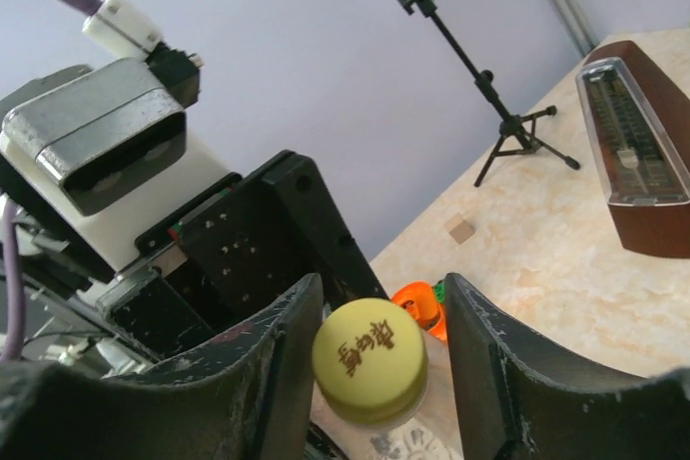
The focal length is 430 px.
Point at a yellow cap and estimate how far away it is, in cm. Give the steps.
Pixel: (369, 354)
Endpoints: (369, 299), (369, 426)
Apparent span = 426 - 299 = 127 px
True span: about 3.0 cm
Distance from the camera = focal length * true span / apparent span = 430 * 3.0 / 127 = 10.2 cm
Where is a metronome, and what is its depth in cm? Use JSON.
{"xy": [670, 169], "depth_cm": 36.1}
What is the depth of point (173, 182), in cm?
16.6
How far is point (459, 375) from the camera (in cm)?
11.7
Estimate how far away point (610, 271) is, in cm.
45.0
